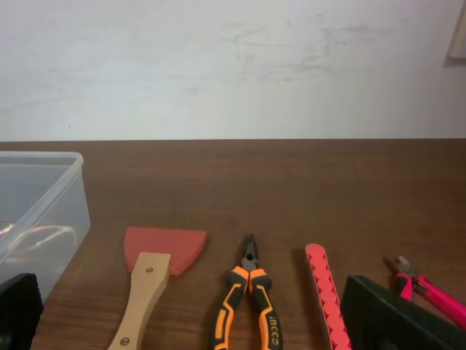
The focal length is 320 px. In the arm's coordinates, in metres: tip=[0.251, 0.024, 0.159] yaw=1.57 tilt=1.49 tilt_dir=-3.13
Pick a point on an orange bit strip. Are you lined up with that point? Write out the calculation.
Orange bit strip: at (325, 296)
Where the gripper would land if lowered straight down: below the image
Gap right in the image ≈ 0.108 m
Gap up in the image ≈ 0.117 m
Image right, in the arm's axes = (cos(yaw), sin(yaw)) = (cos(1.57), sin(1.57)) = (0.001, 1.000)
Image up, in the arm's axes = (-sin(yaw), cos(yaw)) = (-1.000, 0.001)
Move = gap right * image right + gap up * image up = 0.108 * (0.001, 1.000) + 0.117 * (-1.000, 0.001) = (-0.117, 0.108) m
New position = tip + move = (0.251, 0.024) + (-0.117, 0.108) = (0.134, 0.132) m
Length of the move = sqrt((-0.117)^2 + 0.108^2) = 0.159 m
Lined up (within 0.02 m)? 0.159 >= 0.02, so no
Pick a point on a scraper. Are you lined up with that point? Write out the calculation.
Scraper: at (153, 272)
Where the gripper would land if lowered straight down: below the image
Gap right in the image ≈ -0.044 m
Gap up in the image ≈ 0.158 m
Image right, in the arm's axes = (cos(yaw), sin(yaw)) = (cos(1.57), sin(1.57)) = (0.001, 1.000)
Image up, in the arm's axes = (-sin(yaw), cos(yaw)) = (-1.000, 0.001)
Move = gap right * image right + gap up * image up = -0.044 * (0.001, 1.000) + 0.158 * (-1.000, 0.001) = (-0.158, -0.044) m
New position = tip + move = (0.251, 0.024) + (-0.158, -0.044) = (0.093, -0.020) m
Length of the move = sqrt((-0.158)^2 + (-0.044)^2) = 0.164 m
Lined up (within 0.02 m)? 0.164 >= 0.02, so no
